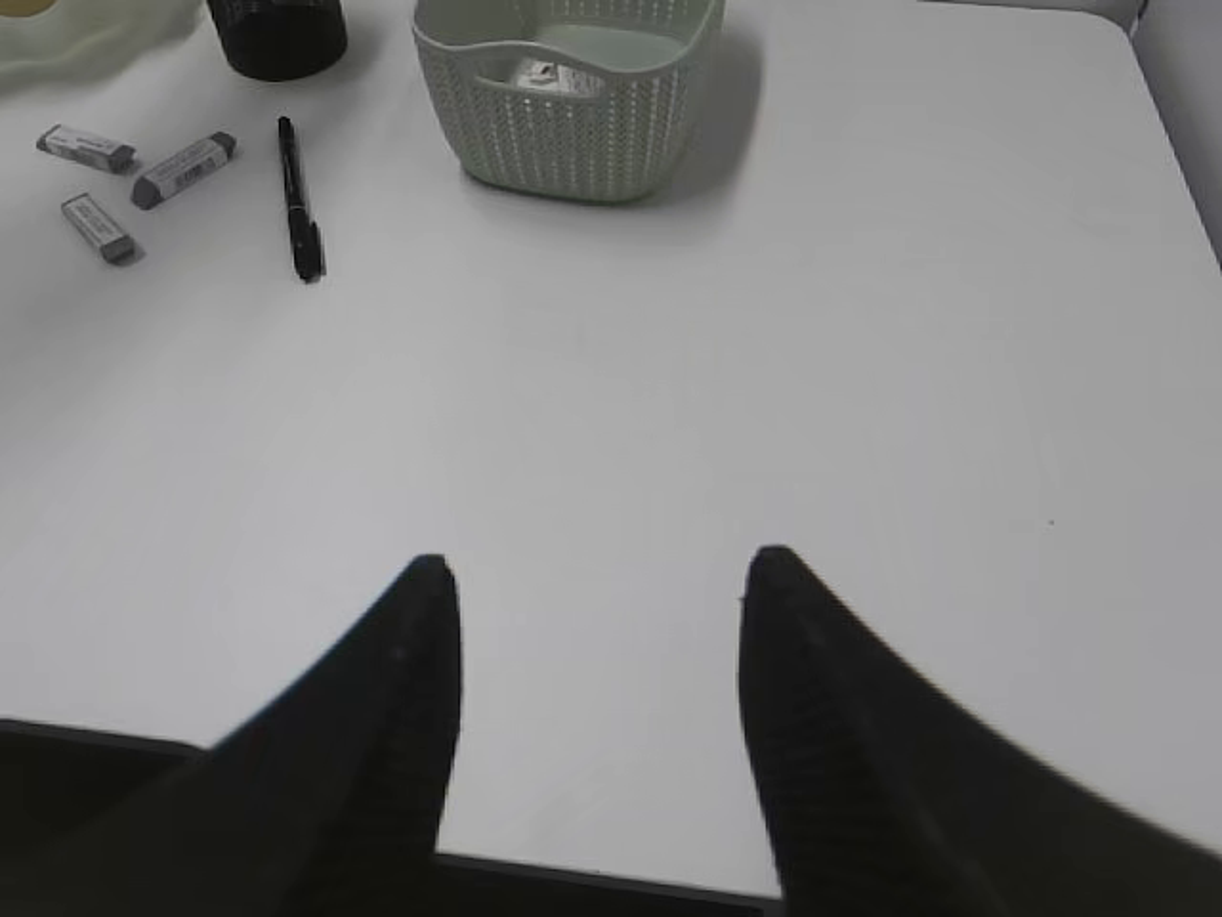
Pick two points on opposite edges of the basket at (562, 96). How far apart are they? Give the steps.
True span: about 13.8 cm
Edge pixels: (432, 101), (699, 101)
Span in the image = 699 - 432 = 267 px
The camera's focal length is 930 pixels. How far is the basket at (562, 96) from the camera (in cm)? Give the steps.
Distance from the camera = focal length * true span / span in the image = 930 * 13.8 / 267 = 48.1 cm
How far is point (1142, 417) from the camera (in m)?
0.42
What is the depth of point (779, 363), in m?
0.44
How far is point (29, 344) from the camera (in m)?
0.45
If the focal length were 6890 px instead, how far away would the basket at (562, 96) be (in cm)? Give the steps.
Distance from the camera = focal length * true span / span in the image = 6890 * 13.8 / 267 = 356.1 cm
